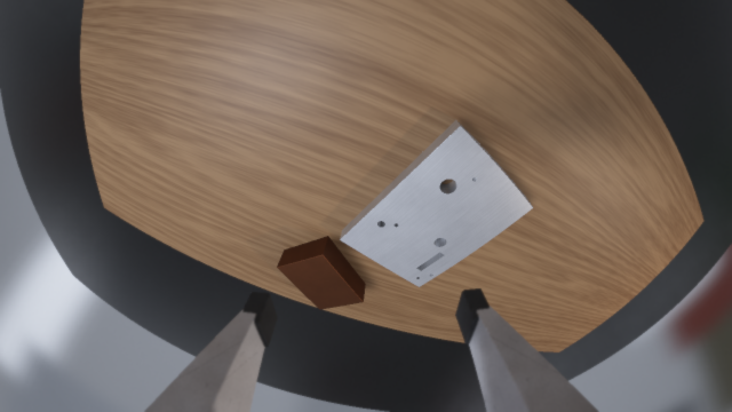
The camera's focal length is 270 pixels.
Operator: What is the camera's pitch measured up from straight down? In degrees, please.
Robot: 37
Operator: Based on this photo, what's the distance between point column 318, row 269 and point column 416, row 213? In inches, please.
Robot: 6.3
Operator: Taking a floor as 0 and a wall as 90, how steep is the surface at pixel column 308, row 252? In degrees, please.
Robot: 89
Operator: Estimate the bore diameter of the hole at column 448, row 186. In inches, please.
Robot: 0.8
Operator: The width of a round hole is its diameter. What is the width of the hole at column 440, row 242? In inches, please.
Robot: 0.7
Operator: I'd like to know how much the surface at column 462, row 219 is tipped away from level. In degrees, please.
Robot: 0
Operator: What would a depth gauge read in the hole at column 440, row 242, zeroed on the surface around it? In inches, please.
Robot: 0.6
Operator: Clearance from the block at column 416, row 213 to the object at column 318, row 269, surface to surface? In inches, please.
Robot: 0.9
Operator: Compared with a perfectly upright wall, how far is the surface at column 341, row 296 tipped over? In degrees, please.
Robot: 90
